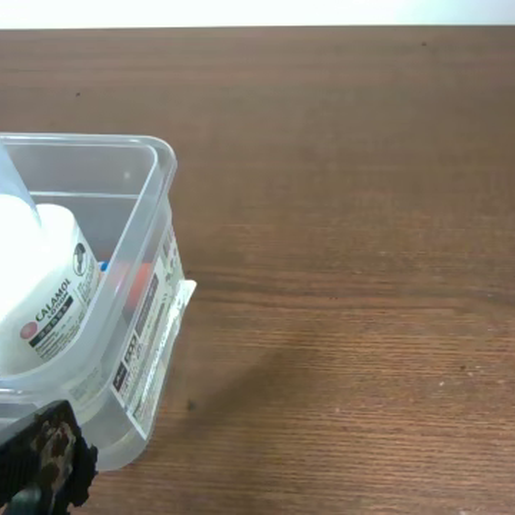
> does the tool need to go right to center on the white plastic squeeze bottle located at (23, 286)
no
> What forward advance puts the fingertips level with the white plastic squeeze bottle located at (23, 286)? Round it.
0.07 meters
